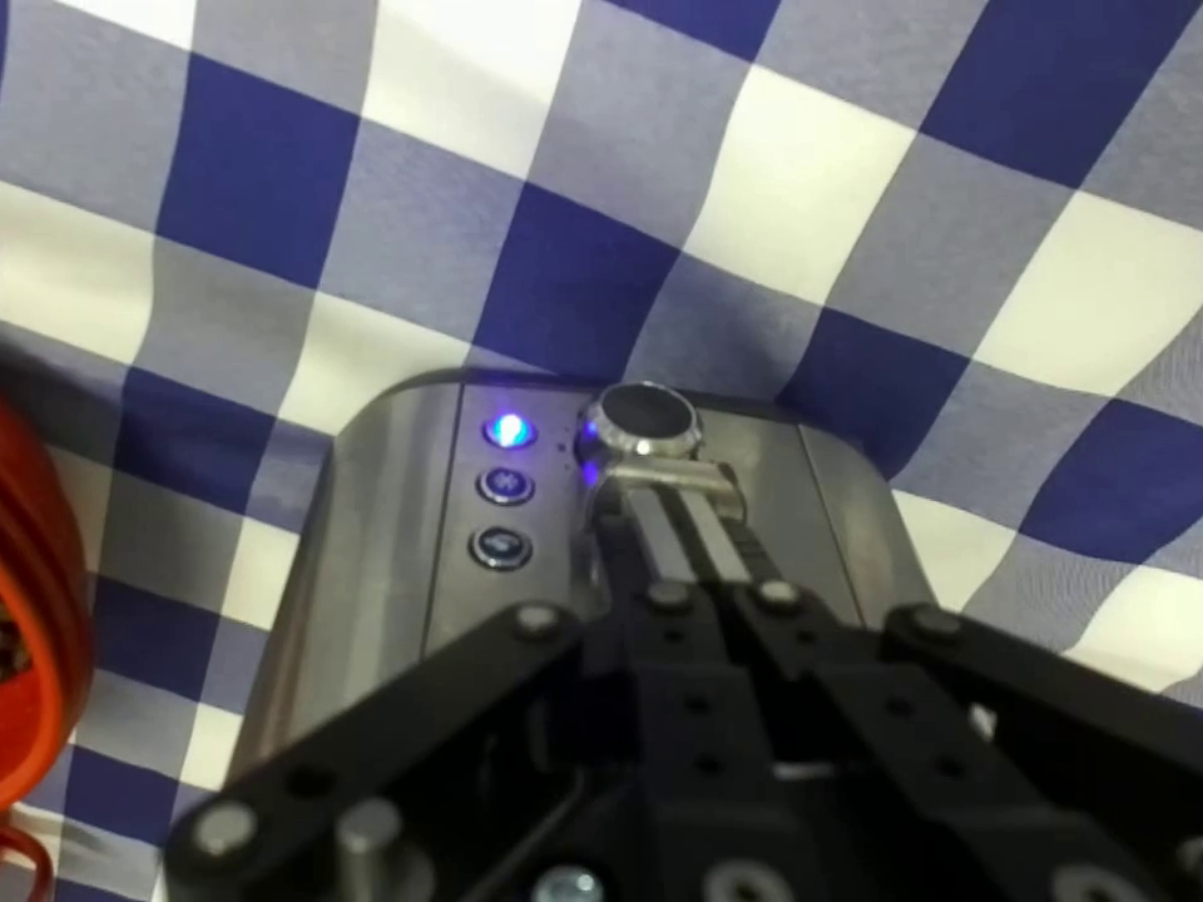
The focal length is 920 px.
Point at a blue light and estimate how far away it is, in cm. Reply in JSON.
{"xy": [508, 430], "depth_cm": 21.3}
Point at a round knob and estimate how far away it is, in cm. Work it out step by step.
Pixel: (640, 421)
Endpoints: (582, 420), (698, 419)
Size in the image = √((698 − 582)² + (420 − 419)²) = 116 px
Actual size ≈ 2.5 cm
Distance = focal length × actual size ÷ size in the image = 920 × 2.5 ÷ 116 = 19.8 cm
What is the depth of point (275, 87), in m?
0.21
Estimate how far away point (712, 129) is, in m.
0.21
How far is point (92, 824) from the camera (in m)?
0.37
